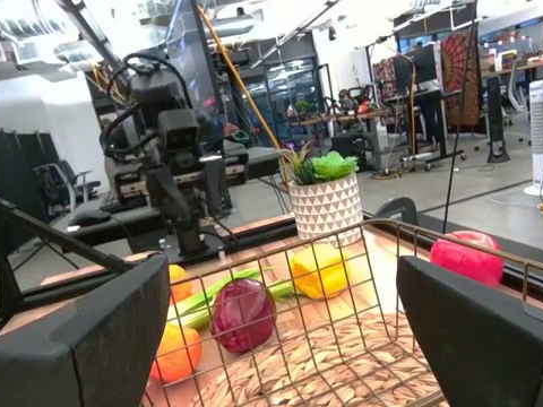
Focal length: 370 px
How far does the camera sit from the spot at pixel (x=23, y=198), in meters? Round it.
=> Somewhere near 4.45m.
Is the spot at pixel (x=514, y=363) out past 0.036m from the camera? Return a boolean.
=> true
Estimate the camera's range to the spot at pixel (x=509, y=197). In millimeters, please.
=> Looks like 3209mm.
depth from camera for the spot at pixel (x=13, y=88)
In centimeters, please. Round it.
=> Roughly 482cm from the viewpoint.
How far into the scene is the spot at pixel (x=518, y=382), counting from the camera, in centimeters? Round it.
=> It's about 7cm away.
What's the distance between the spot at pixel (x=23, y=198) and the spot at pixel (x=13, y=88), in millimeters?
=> Roughly 1612mm.
